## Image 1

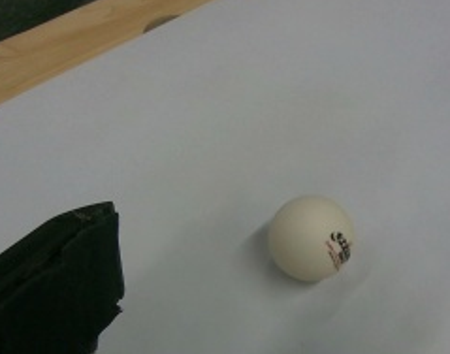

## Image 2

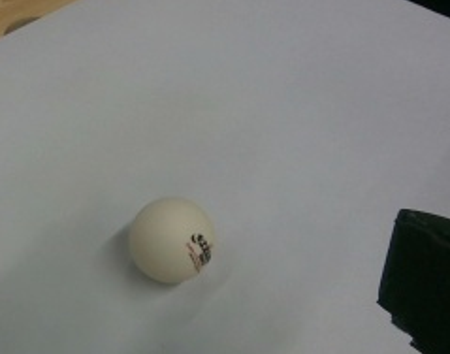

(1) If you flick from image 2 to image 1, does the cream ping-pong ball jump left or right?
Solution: right
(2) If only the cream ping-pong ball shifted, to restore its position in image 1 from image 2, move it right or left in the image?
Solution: right
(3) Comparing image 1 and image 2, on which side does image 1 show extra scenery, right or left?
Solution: left
